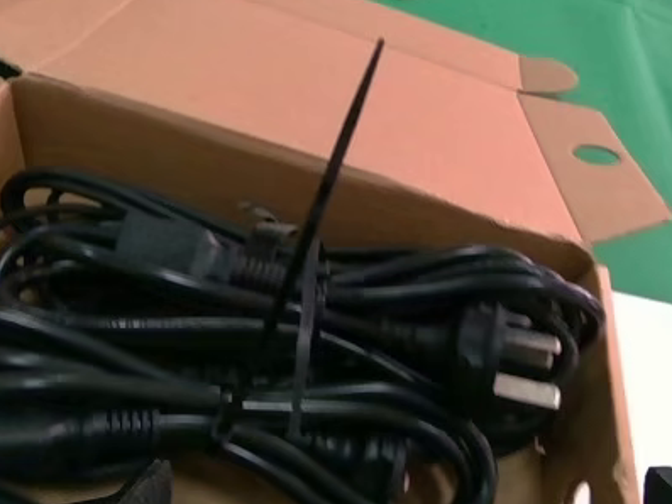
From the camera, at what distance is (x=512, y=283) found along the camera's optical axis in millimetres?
218

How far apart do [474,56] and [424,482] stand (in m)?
0.288

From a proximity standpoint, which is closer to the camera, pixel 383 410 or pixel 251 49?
pixel 383 410

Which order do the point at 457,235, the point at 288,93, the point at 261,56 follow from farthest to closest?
the point at 261,56 > the point at 288,93 > the point at 457,235

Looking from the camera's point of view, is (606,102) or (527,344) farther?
(606,102)

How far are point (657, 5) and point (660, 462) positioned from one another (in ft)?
1.429

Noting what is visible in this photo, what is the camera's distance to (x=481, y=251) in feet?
0.767

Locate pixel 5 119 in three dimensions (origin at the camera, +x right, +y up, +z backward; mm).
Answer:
(-122, 49, -247)

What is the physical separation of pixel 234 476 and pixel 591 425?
5.01 inches

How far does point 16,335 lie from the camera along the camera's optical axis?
0.619ft

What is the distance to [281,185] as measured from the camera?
0.270 meters

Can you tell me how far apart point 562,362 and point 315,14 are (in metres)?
0.276

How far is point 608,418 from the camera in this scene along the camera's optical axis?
0.755ft

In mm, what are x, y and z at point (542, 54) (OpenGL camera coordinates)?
(148, 141, -460)

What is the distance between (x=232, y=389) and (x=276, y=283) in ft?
0.126

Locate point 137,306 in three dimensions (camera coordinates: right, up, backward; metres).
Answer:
(-0.065, -0.018, -0.223)

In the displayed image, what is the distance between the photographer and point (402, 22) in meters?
0.429

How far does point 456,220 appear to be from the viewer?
27.3cm

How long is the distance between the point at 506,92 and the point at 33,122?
0.276 metres

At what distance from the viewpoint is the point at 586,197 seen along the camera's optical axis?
30.7cm

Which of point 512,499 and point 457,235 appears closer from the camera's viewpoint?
point 512,499

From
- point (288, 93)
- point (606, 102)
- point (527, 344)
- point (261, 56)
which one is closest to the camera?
point (527, 344)

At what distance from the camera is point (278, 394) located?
20.9 cm
